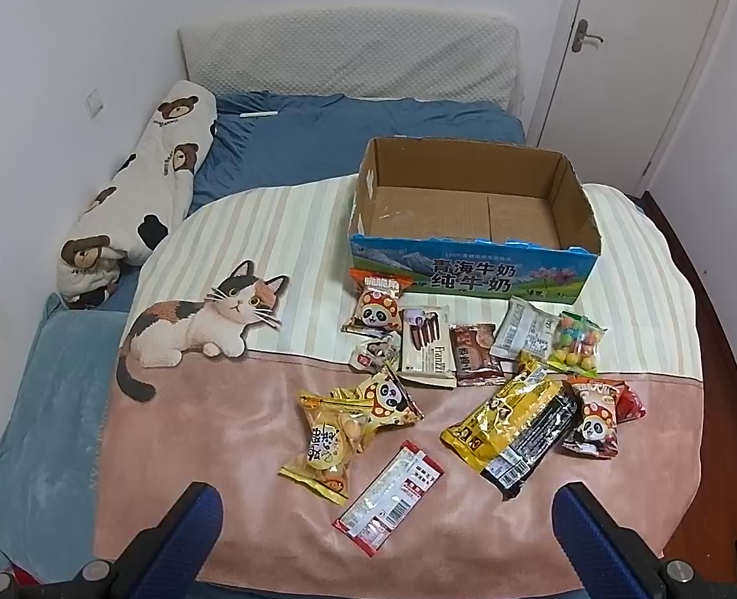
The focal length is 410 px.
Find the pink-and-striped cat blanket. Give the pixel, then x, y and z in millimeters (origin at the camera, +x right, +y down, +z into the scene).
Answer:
(223, 419), at (-190, 149, 486)

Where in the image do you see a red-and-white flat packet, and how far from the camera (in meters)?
(390, 506), 0.444 meters

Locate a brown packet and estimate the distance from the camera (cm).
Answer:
[474,353], 53.4 cm

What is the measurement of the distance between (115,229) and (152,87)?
2.677 ft

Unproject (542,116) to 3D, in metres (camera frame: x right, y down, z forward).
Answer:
(0.904, -1.024, 1.888)

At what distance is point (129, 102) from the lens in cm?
123.9

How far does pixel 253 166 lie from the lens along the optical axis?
1.410 meters

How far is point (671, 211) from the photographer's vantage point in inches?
76.64

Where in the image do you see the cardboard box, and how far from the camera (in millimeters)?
(470, 265), 534 millimeters

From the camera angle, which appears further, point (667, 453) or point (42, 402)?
point (42, 402)

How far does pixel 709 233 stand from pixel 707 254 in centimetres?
12.5

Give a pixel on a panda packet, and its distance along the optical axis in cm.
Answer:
[594,423], 45.6 cm

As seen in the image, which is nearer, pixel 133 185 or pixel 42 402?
pixel 42 402

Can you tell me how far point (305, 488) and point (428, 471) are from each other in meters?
0.155

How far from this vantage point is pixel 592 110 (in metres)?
1.810

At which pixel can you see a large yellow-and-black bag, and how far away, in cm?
(516, 435), 46.5 cm

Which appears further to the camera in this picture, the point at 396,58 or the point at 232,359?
the point at 396,58

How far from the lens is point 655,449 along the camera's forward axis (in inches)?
17.78

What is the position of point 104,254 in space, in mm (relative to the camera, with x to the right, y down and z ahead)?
(-727, -155, 948)

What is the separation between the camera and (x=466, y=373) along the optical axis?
1.715ft

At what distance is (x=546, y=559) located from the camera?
1.320 feet

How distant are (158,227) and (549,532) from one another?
1237 millimetres

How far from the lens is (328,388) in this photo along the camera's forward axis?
513 millimetres
